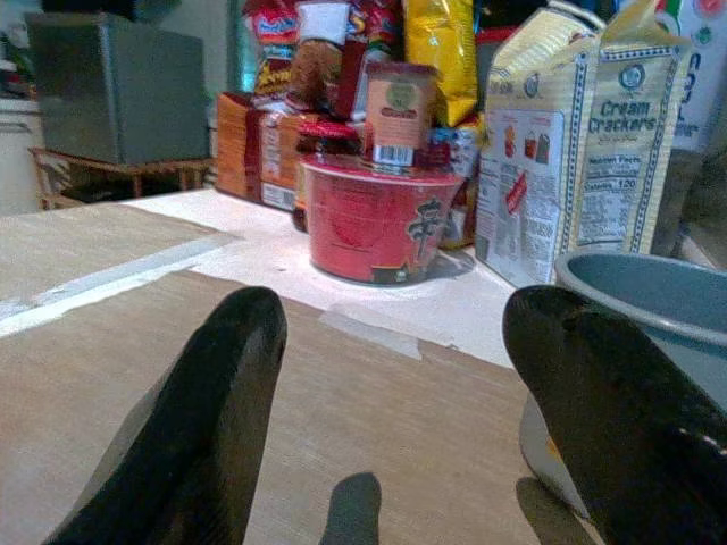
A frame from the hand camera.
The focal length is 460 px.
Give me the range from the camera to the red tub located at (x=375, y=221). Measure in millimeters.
330 mm

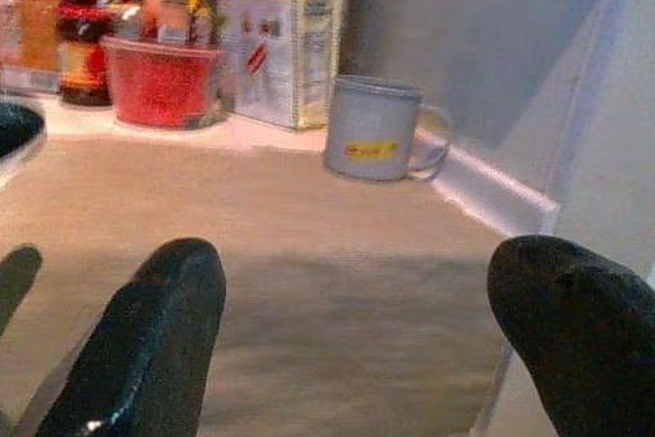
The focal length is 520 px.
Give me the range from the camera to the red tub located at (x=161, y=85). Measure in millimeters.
533 mm

